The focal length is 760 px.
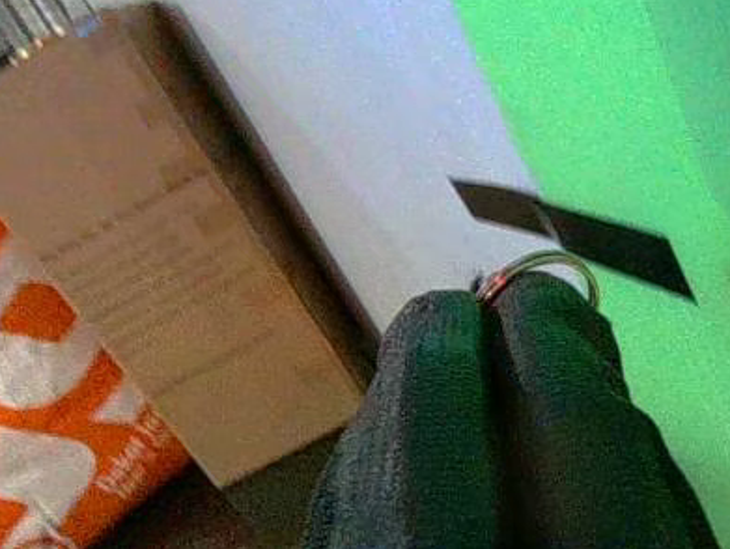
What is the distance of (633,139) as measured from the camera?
0.135m

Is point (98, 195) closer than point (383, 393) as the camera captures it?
No

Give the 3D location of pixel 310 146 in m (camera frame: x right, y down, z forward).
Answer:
(-0.032, -0.077, 0.457)

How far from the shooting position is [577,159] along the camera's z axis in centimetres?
16.1

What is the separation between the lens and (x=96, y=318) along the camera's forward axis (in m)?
0.663

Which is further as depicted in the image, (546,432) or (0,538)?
(0,538)

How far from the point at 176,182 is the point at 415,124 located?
393 millimetres

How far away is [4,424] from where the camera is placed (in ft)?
2.320

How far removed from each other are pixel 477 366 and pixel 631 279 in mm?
112

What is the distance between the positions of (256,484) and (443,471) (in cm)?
68.2

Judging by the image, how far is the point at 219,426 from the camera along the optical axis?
69.9 centimetres

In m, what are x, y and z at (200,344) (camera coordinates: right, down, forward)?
(-0.140, 0.060, 0.665)

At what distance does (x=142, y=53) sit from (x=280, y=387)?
30.2 centimetres

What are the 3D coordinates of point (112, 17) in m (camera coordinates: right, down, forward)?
(-0.187, -0.191, 0.564)

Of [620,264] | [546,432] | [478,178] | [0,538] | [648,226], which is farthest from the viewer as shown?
[0,538]

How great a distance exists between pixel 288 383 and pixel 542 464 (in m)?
0.625

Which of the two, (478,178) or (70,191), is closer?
(478,178)

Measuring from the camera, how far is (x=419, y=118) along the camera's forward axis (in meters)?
0.247

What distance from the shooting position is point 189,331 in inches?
26.00

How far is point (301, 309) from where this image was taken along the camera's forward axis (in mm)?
647

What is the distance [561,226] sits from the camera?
7.62 inches

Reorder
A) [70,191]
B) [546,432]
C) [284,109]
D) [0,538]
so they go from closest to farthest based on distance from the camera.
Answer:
[546,432] < [284,109] < [70,191] < [0,538]

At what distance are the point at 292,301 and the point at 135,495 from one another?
274 mm
